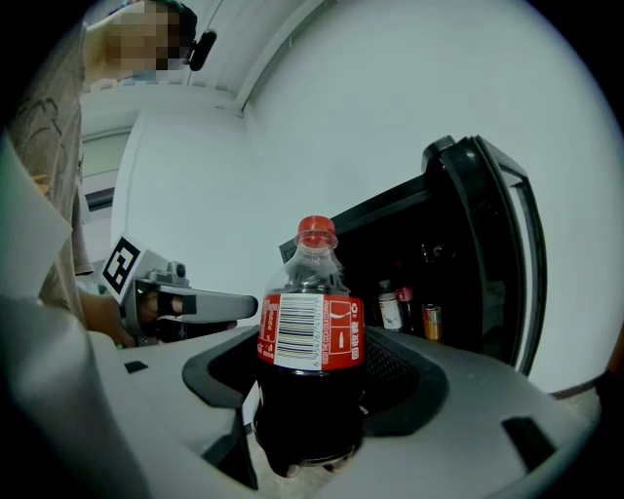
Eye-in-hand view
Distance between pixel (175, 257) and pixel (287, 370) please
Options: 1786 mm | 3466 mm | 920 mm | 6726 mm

920 mm

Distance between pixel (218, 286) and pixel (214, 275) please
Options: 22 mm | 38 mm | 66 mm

66 mm

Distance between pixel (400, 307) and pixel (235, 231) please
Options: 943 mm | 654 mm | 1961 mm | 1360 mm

943 mm

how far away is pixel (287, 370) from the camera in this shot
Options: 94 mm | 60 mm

60 mm

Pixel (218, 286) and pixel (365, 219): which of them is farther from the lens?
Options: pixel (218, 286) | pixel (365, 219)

pixel (218, 286)

